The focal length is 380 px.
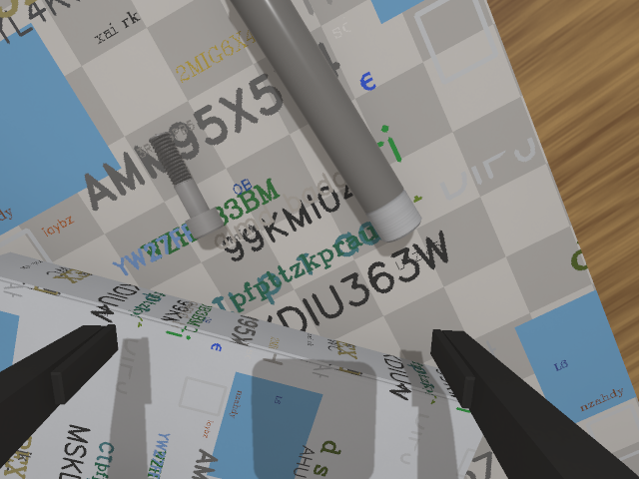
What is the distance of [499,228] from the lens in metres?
0.152

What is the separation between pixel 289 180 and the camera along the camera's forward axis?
0.480ft

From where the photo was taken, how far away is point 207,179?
0.146 meters

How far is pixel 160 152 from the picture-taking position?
0.440 feet

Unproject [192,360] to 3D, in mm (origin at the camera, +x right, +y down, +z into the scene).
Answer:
(-47, 44, 138)

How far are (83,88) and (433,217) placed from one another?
0.462ft

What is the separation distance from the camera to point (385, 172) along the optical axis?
0.131 metres

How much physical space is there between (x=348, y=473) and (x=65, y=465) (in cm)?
11.0

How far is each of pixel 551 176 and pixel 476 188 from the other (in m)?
0.030

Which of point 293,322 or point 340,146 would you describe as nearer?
point 340,146

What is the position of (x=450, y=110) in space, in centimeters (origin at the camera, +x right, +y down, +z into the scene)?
(4.9, -4.9, 14.2)

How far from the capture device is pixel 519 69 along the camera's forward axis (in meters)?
0.140

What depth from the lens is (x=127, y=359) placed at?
0.137 m

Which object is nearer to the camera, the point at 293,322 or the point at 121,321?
the point at 121,321

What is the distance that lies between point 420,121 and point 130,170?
0.369ft

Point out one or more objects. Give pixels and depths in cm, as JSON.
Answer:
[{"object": "bolt", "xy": [186, 188], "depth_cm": 13.6}, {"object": "marker", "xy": [330, 114], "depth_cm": 12.5}, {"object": "book", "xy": [221, 393], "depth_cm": 14.1}]

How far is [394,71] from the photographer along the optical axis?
0.139 m
